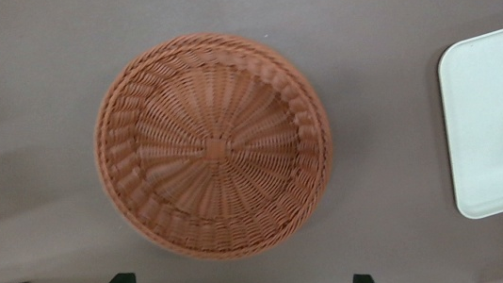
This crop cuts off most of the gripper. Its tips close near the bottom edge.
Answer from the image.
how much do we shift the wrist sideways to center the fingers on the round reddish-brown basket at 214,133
0.067 metres left.
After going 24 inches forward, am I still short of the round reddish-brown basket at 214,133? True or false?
false
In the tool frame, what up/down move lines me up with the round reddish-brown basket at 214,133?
0.036 metres up.
